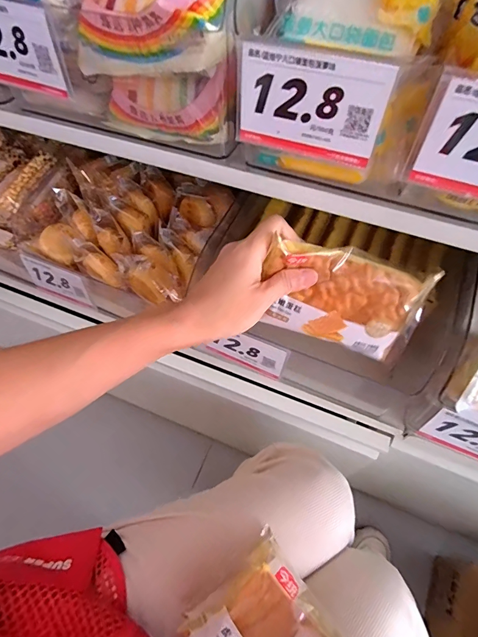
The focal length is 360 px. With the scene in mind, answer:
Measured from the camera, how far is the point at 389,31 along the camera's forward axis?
0.235 metres

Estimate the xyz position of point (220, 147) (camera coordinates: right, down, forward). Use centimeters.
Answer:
(-1.6, -14.6, 30.8)

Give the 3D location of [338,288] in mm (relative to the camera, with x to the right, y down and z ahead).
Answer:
(90, -27, 330)

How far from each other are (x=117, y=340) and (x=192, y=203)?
0.237m

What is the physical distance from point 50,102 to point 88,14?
0.394ft

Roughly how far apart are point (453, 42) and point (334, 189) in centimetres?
11.7

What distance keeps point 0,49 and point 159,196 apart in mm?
211

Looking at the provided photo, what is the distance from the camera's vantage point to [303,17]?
24.7 cm

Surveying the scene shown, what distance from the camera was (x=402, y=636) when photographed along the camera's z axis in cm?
33.3

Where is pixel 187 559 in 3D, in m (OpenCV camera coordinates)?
(-0.049, 0.230, 0.346)

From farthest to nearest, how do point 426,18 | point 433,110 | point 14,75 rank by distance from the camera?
point 14,75, point 426,18, point 433,110

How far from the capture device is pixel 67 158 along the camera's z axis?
1.563 feet

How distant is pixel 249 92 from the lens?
0.802ft

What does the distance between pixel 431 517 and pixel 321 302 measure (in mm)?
588

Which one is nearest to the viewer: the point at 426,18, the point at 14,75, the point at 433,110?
the point at 433,110

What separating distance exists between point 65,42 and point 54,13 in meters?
0.020

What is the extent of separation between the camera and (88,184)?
0.496 metres

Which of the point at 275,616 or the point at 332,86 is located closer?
the point at 332,86

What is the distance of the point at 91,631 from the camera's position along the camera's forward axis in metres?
0.305

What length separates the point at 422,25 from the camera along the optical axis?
0.760 feet

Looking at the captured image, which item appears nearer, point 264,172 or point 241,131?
point 241,131

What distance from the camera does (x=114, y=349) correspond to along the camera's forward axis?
0.976ft

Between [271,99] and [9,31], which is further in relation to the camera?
[9,31]
